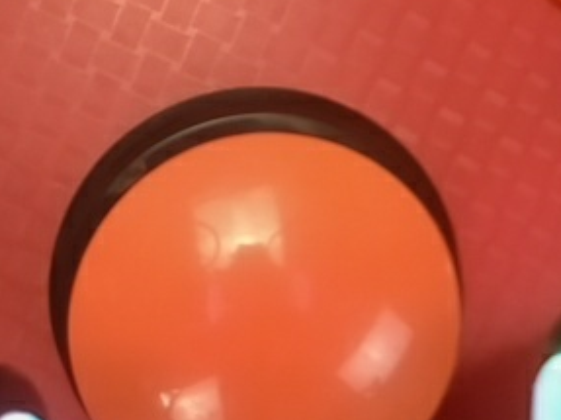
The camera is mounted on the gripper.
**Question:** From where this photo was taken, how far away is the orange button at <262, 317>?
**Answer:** 4.3 inches

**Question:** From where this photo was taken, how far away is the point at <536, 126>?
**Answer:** 5.5 inches

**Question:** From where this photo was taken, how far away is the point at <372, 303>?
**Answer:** 4.4 inches

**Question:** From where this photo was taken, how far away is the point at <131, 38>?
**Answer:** 5.2 inches

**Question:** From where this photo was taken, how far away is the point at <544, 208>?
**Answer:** 5.7 inches

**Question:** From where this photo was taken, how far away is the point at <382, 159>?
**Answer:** 4.6 inches

